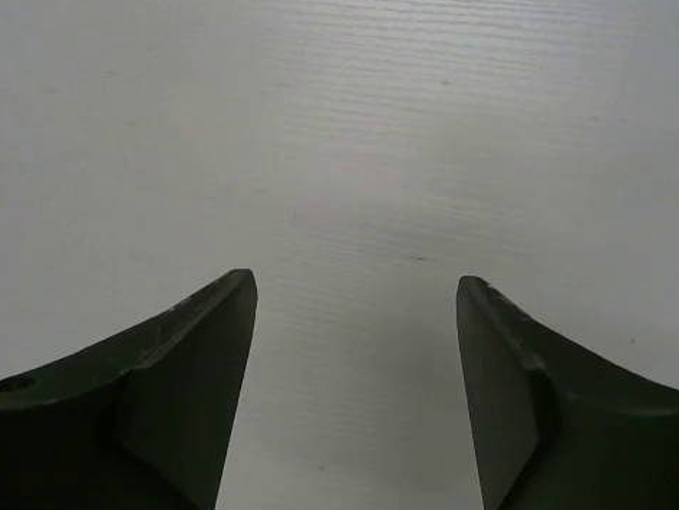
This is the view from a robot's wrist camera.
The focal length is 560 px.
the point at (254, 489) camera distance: 0.30 m
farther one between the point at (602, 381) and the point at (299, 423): the point at (299, 423)
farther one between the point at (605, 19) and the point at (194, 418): the point at (605, 19)
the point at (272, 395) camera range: 0.29 m
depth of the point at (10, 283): 0.31 m
